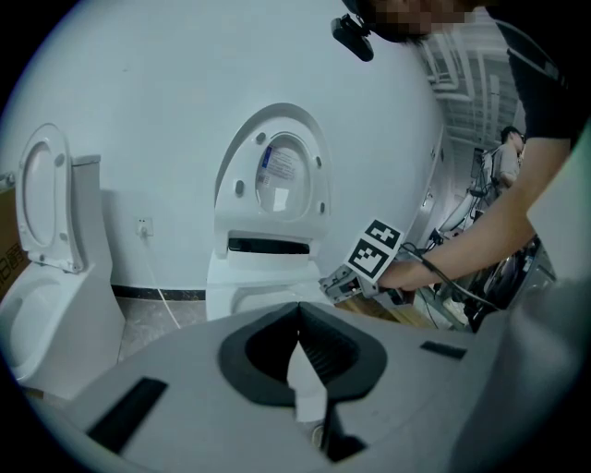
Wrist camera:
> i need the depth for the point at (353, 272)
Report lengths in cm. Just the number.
24.4
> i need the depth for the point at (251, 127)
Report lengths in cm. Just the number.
34.9
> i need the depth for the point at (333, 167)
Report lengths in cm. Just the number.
67.7
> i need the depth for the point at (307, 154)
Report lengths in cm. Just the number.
46.8
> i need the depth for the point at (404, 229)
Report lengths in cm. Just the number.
156.0
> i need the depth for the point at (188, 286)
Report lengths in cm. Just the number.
60.4
